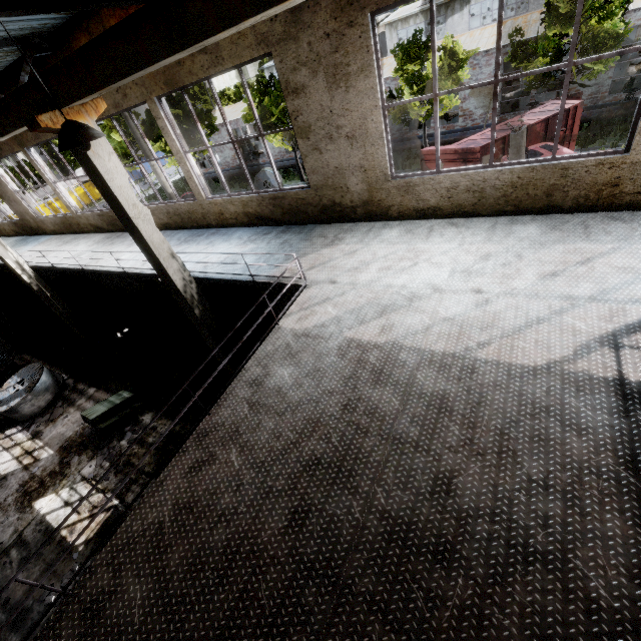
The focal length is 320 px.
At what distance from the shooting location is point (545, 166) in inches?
213

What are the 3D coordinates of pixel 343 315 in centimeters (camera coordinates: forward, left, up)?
(529, -37, 7)

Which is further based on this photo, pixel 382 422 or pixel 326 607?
pixel 382 422

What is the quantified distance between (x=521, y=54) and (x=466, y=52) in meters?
2.84

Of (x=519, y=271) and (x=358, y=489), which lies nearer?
(x=358, y=489)

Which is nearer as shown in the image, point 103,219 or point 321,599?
point 321,599

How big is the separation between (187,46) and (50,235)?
57.9ft

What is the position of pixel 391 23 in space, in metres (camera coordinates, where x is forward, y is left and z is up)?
(38.38, -8.45, 35.56)

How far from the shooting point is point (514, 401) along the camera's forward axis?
345 centimetres

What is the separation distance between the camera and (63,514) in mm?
8656

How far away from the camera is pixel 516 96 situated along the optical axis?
93.0ft

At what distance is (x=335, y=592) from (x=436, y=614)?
0.79 m

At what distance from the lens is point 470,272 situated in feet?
17.2

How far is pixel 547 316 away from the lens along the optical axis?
4156 millimetres

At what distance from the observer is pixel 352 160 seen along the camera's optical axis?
6805 millimetres

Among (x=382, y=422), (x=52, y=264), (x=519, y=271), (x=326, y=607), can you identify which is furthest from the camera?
(x=52, y=264)

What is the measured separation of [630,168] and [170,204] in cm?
1122

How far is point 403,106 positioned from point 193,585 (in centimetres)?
2338

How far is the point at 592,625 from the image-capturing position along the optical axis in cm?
215

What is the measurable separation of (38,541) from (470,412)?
1113cm

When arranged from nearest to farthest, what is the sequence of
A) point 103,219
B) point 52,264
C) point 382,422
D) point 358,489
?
point 358,489, point 382,422, point 52,264, point 103,219

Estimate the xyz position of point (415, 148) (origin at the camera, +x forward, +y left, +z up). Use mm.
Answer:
(22875, -6755, 12260)

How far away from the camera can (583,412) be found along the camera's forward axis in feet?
10.4
